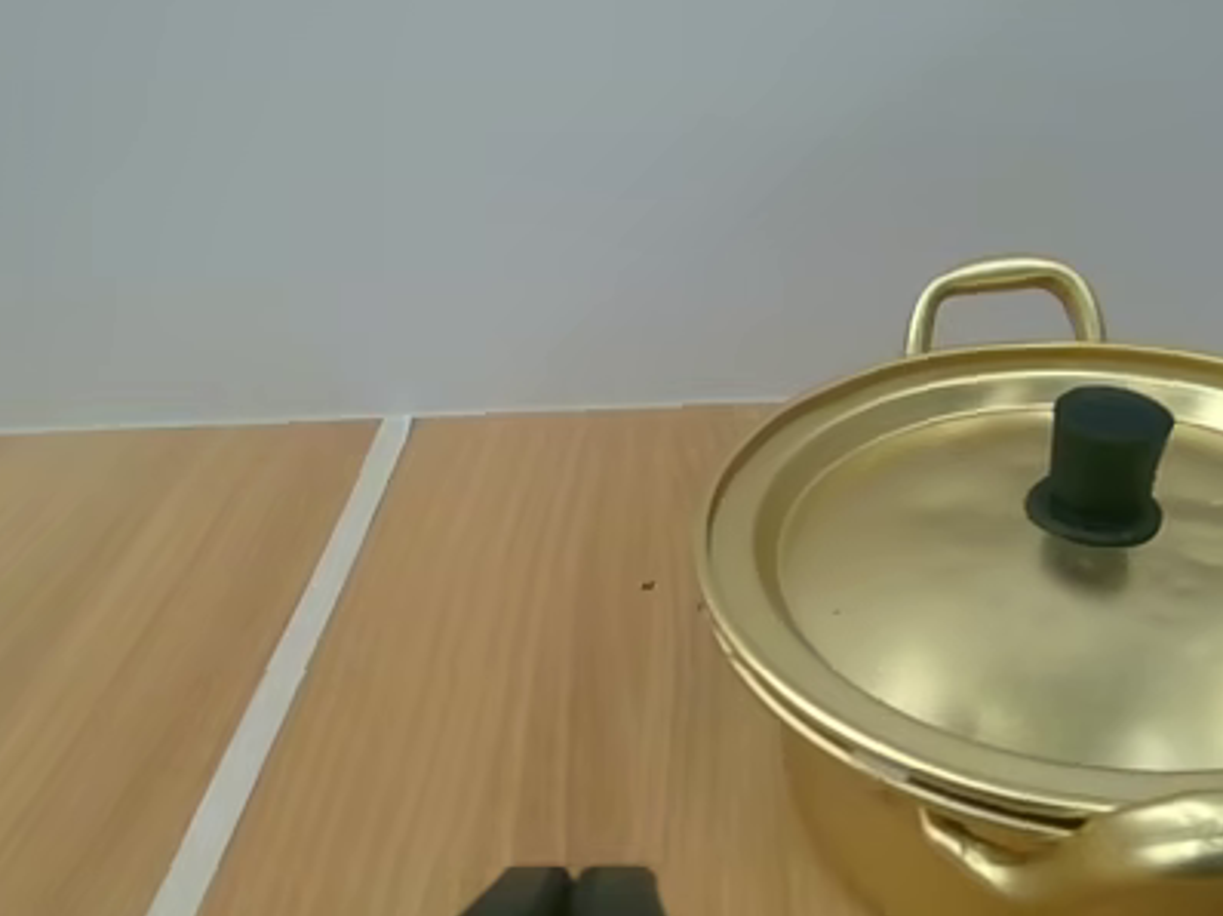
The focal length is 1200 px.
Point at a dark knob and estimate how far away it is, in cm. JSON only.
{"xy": [1107, 434], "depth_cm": 23.0}
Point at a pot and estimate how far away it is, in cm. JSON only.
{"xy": [1135, 643], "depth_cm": 22.1}
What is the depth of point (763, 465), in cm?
28.3
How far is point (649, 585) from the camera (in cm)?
37.4
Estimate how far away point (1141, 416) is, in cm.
23.4
